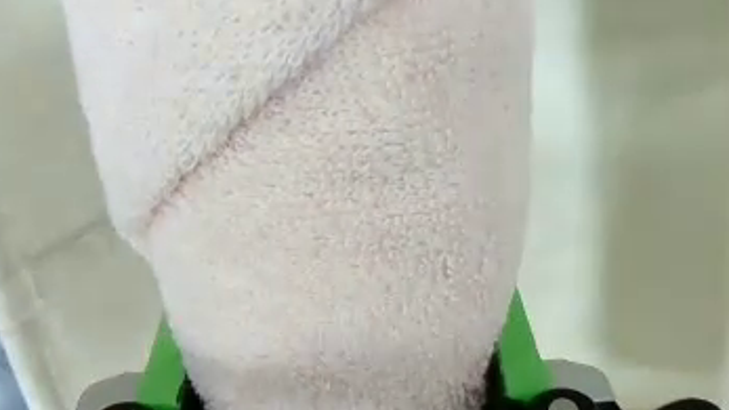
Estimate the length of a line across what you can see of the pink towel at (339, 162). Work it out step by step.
Real size ≈ 6.2 cm
Opposite edges: (97, 162), (528, 162)
Apparent size = 528 - 97 = 431 px
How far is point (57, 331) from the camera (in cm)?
20.4
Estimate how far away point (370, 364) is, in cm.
10.8
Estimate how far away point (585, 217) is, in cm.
25.8
